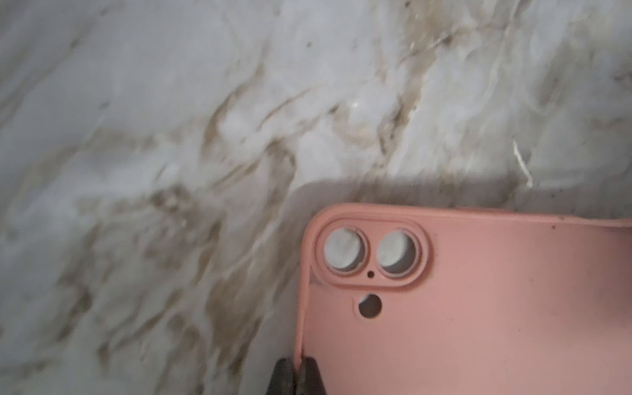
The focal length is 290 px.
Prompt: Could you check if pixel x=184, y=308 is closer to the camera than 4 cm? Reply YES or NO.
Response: NO

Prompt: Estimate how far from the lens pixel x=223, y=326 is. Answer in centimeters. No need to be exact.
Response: 9 cm

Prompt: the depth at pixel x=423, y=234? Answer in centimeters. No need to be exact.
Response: 10 cm

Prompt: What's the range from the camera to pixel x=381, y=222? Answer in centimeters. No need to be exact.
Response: 10 cm

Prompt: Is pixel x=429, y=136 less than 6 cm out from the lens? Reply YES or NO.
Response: NO

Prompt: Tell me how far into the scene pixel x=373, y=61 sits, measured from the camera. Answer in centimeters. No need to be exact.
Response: 10 cm

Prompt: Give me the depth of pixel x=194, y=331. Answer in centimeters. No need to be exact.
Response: 9 cm

